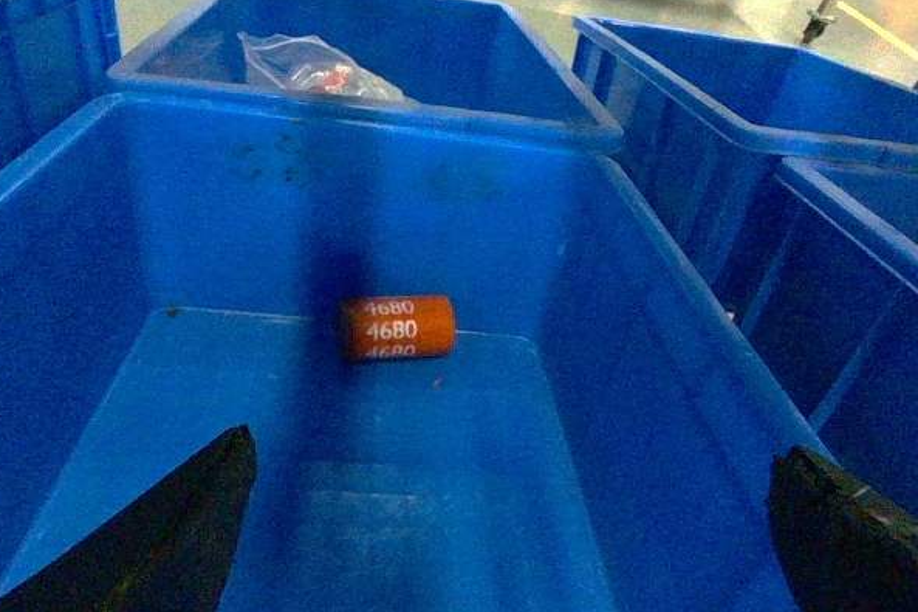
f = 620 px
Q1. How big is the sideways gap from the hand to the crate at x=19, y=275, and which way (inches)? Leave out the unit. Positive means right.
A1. -8

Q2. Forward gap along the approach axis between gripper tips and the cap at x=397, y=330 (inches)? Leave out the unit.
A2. 11

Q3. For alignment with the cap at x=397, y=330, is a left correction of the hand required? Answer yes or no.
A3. Yes

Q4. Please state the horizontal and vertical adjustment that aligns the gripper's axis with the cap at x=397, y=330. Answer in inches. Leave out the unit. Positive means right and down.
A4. -2, 6

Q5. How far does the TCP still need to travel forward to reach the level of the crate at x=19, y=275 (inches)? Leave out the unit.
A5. 7

